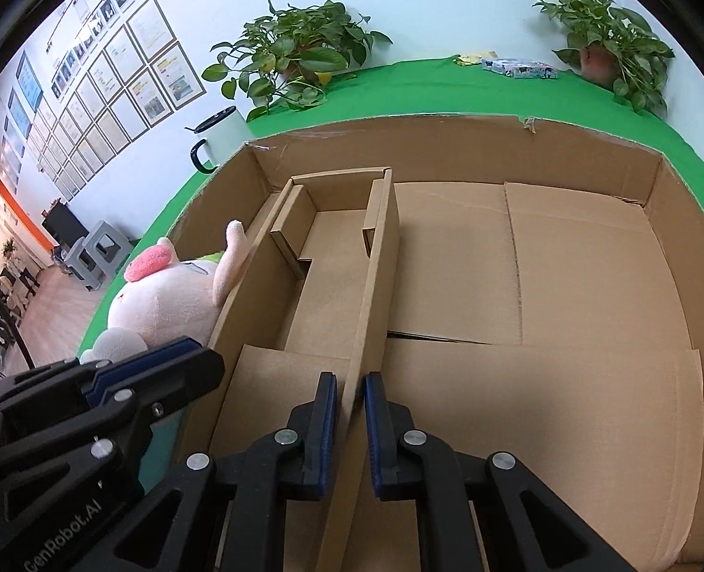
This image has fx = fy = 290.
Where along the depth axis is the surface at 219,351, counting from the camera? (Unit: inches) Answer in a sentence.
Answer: Looking through the camera, the surface at 219,351 is about 5.3 in away.
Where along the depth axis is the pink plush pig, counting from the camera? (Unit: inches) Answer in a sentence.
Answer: Measured from the camera, the pink plush pig is 4.8 in away.
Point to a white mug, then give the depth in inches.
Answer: 219,135, 14.3 in
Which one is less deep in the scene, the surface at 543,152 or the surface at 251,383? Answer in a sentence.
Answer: Comparing how far the surface at 543,152 and the surface at 251,383 are from the camera, the nearer is the surface at 251,383.
